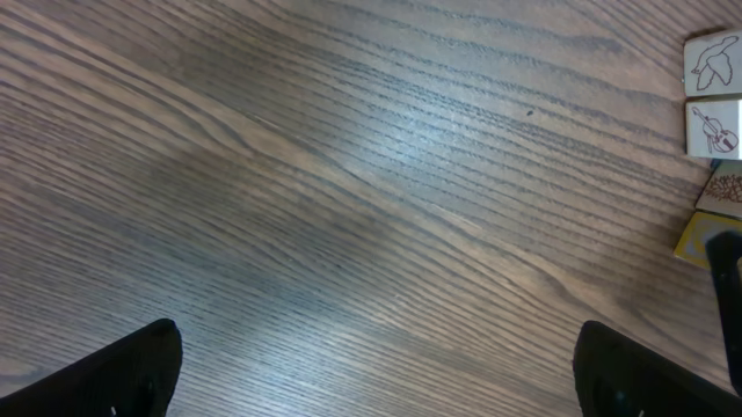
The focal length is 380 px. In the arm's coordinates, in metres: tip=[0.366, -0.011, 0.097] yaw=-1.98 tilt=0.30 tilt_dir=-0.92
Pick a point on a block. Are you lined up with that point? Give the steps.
Block: pixel (714, 50)
Spot straight below the gripper: (340, 234)
Gap right in the picture ≈ 0.184 m
Gap up in the picture ≈ 0.095 m
Picture right, in the arm's axes = (cos(yaw), sin(yaw)) = (cos(-1.98), sin(-1.98)) = (-0.398, -0.917)
Picture up, in the arm's axes = (-sin(yaw), cos(yaw)) = (0.917, -0.398)
Move = gap right × picture right + gap up × picture up = 0.184 × (-0.398, -0.917) + 0.095 × (0.917, -0.398) = (0.014, -0.207) m
Goal = tip + move = (0.366, -0.011) + (0.014, -0.207) = (0.380, -0.218) m
Distance to move = √(0.014² + (-0.207)²) = 0.207 m
Lined up (within 0.02 m)? 0.207 ≥ 0.02, so no
